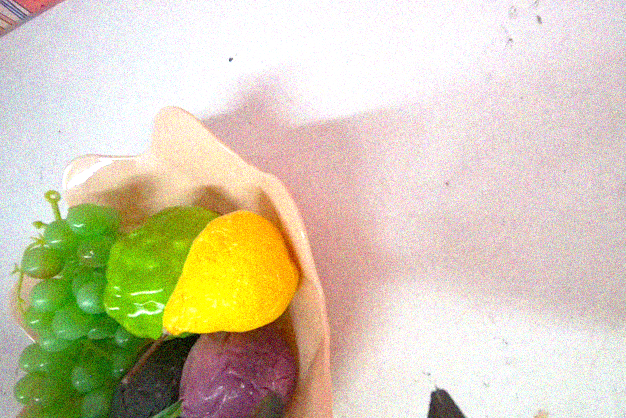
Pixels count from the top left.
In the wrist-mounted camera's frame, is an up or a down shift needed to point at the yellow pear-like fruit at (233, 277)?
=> Up
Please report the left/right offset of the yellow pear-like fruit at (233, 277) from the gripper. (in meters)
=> 0.050 m left
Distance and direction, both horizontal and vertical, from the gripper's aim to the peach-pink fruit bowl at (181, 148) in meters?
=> 0.108 m left and 0.044 m up
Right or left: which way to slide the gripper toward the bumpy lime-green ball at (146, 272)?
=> Left
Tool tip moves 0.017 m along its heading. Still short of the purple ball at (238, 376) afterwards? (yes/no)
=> Yes
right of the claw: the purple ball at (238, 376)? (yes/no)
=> No
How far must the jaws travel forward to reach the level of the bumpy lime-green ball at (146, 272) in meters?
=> 0.071 m
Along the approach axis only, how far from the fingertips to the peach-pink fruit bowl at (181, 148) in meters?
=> 0.134 m
